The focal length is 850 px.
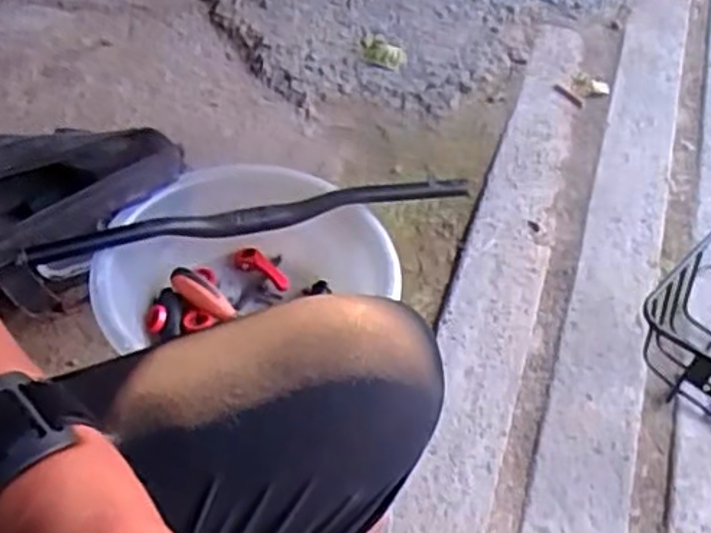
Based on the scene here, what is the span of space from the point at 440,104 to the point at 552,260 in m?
0.337

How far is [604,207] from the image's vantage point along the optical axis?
1.220 m

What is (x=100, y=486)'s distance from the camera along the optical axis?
27.7 centimetres

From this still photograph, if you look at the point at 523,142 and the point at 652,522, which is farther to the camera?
the point at 523,142

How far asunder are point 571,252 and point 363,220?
0.311 meters

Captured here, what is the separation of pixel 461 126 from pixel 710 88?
0.436 meters

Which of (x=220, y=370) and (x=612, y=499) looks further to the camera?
(x=612, y=499)

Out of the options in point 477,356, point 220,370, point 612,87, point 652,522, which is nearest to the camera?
point 220,370

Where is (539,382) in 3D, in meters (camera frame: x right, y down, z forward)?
(0.224, 0.141, 1.038)

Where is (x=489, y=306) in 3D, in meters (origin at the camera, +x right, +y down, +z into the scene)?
(0.172, 0.052, 1.099)

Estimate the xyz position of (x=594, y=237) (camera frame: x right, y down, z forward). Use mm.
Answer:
(332, -40, 1186)

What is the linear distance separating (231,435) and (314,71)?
1019 millimetres

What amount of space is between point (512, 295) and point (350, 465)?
2.298ft

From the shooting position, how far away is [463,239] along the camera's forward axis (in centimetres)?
116.8

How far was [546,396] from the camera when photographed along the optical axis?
3.360ft

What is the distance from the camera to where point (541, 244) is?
46.45 inches

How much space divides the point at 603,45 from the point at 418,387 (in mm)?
1161

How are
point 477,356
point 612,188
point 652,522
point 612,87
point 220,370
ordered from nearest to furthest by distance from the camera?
point 220,370
point 652,522
point 477,356
point 612,188
point 612,87

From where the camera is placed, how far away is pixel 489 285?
111.7cm

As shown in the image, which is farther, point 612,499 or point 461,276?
point 461,276

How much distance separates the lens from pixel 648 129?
1.343m

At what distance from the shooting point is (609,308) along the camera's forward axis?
1.114 metres

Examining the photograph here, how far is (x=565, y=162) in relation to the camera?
1290 millimetres
